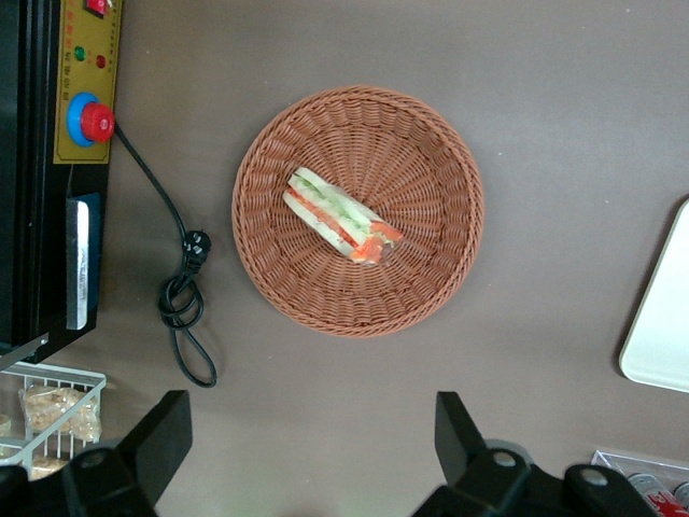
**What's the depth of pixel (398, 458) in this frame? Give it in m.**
0.626 meters

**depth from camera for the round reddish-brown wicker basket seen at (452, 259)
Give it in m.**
0.510 meters

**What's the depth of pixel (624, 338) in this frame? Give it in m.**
0.570 meters

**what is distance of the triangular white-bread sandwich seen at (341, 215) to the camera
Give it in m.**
0.438 meters

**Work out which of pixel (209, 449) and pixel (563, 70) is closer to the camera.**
pixel (563, 70)

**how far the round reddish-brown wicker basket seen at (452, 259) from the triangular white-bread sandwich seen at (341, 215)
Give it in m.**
0.159 meters

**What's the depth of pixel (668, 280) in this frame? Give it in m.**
0.546 meters

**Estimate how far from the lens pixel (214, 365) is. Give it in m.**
0.601 meters

